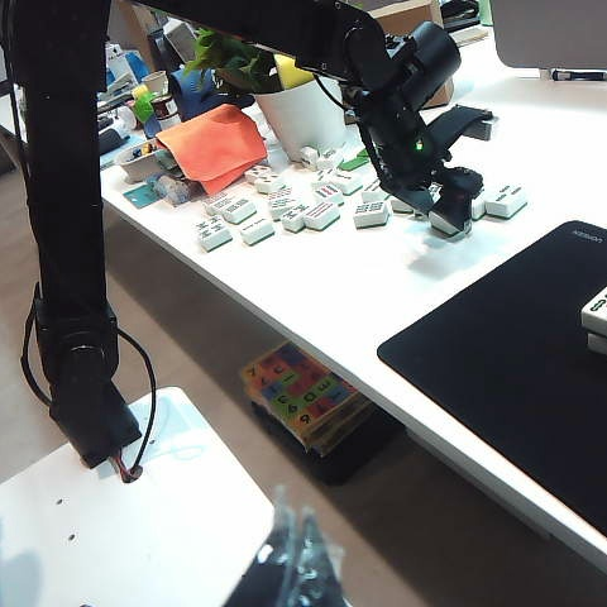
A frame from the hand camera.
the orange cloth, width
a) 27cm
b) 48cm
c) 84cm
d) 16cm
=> d) 16cm
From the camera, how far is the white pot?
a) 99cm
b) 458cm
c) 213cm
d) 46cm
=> a) 99cm
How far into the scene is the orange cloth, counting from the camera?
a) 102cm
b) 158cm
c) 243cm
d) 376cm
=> a) 102cm
